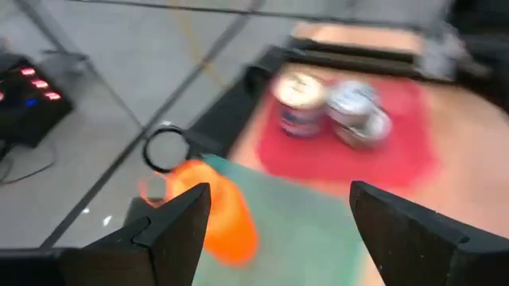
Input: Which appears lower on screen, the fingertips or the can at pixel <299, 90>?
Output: the fingertips
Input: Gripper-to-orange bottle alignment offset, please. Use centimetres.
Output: left by 3.8 cm, then down by 13.5 cm
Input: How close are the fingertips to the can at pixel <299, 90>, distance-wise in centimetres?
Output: 34.0 cm
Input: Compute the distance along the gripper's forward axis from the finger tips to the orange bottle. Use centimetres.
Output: 12.4 cm
